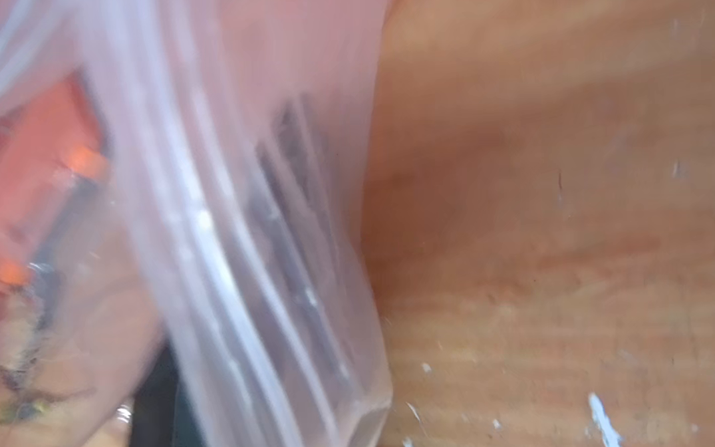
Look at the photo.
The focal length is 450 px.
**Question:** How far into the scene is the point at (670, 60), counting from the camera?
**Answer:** 11.1 in.

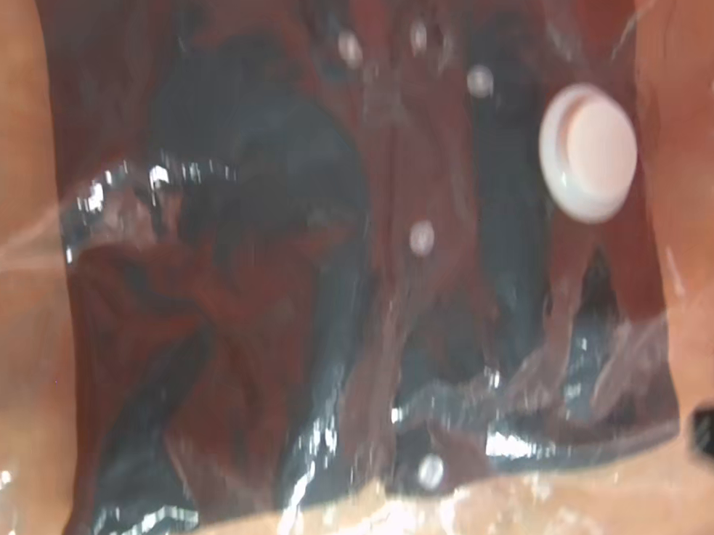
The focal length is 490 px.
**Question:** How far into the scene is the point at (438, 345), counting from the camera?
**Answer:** 7.6 in.

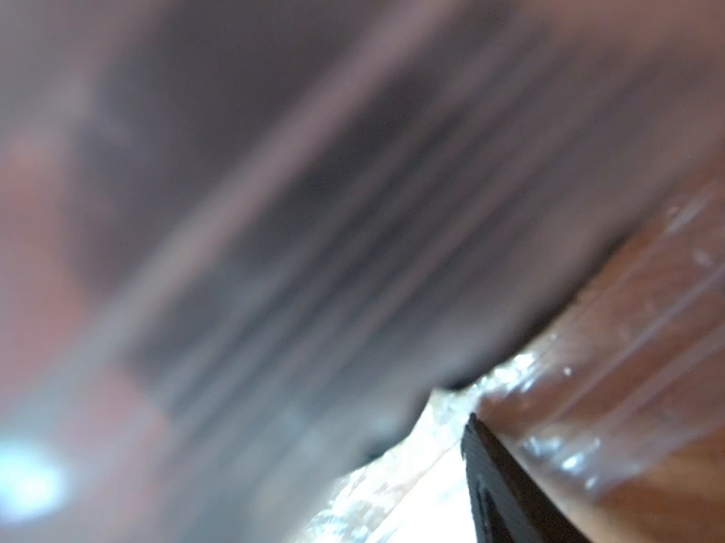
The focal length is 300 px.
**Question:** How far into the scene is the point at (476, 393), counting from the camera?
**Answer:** 3.5 in.

